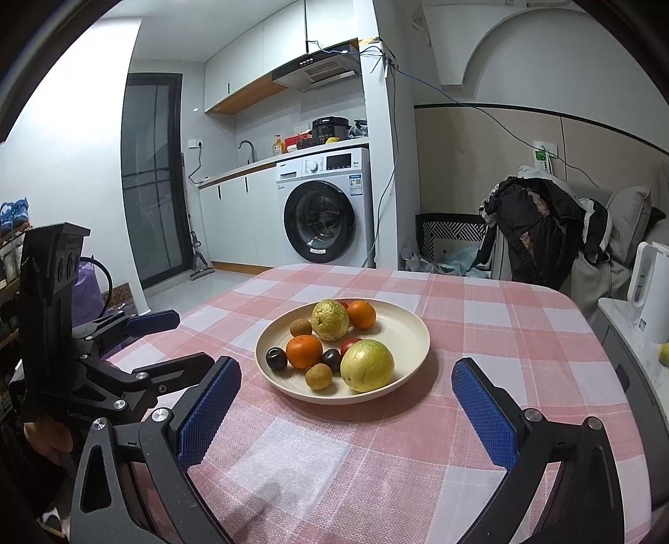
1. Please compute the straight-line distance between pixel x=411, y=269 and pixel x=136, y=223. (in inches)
86.6 inches.
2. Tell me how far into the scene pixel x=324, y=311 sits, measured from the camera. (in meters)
0.295 meters.
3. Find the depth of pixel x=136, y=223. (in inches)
62.6 inches.
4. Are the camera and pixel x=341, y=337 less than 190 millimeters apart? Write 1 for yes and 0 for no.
0
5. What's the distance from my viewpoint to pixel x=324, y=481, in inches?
5.8 inches.
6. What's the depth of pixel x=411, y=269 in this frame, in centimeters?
134.0 centimeters.
